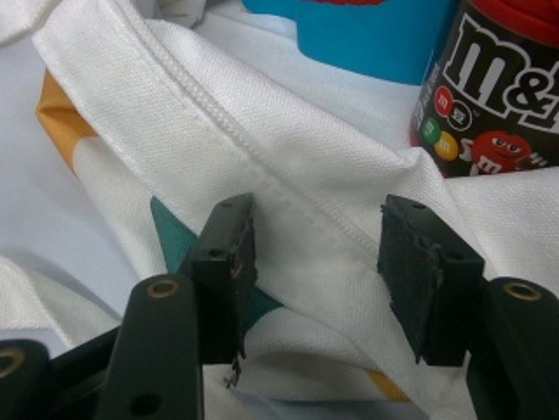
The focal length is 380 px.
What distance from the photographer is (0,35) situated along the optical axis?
11.2cm

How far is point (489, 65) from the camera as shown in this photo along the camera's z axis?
97 mm

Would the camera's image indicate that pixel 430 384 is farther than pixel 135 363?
Yes

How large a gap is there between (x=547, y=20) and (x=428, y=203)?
4.6 centimetres

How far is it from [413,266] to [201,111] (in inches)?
2.48

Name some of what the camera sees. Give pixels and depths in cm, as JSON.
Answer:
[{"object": "white cloth bag", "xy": [322, 175], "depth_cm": 10.2}]

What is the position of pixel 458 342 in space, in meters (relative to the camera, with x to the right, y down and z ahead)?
(0.032, 0.024, 0.068)

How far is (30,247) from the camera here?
0.128 meters

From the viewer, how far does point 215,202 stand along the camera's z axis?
3.84 inches

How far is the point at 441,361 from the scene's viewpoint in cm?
7.0

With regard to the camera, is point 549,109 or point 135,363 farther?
point 549,109

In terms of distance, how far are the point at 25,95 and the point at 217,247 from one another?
0.162m

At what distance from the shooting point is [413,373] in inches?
3.33

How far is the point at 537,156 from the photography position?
0.106 metres

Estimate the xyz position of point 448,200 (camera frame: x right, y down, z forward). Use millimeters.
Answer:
(42, -2, 94)

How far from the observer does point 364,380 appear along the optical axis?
0.316 feet

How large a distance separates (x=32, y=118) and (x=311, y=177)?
0.138 m

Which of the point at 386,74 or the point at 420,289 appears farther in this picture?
the point at 386,74
